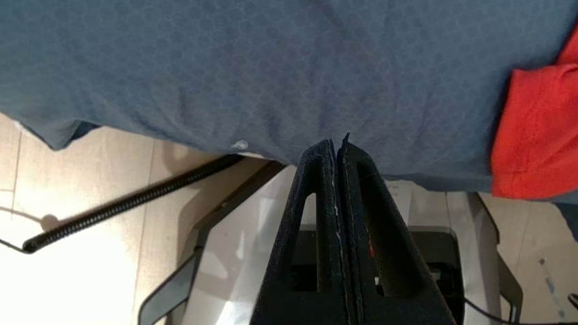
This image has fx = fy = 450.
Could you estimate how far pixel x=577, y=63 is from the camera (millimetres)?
About 248 millimetres.
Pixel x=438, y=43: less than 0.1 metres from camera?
nope
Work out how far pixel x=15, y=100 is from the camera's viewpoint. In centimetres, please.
Estimated at 26.6 centimetres.
